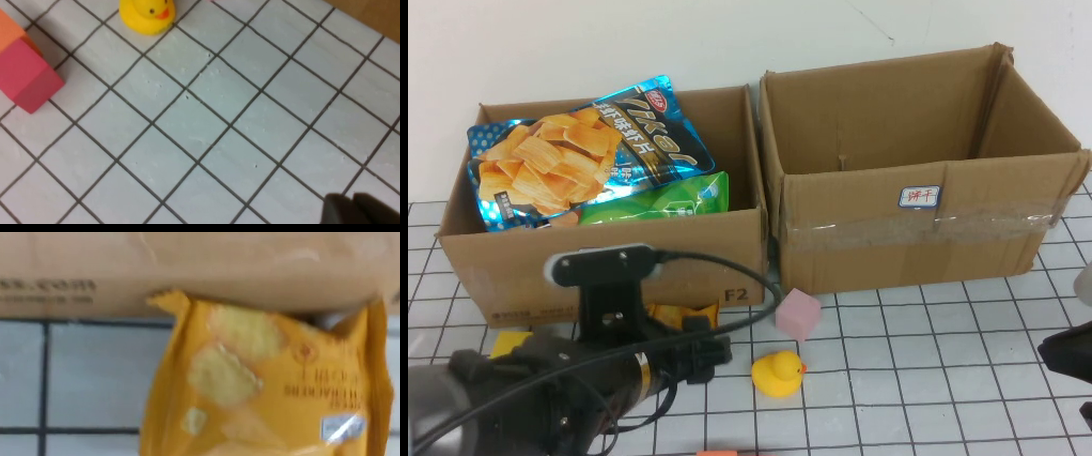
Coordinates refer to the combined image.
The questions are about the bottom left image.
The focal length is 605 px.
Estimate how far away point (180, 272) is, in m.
0.181
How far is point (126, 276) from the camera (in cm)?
18.3
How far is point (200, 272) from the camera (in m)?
0.183
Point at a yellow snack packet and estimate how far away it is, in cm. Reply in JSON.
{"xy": [274, 391], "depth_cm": 18.9}
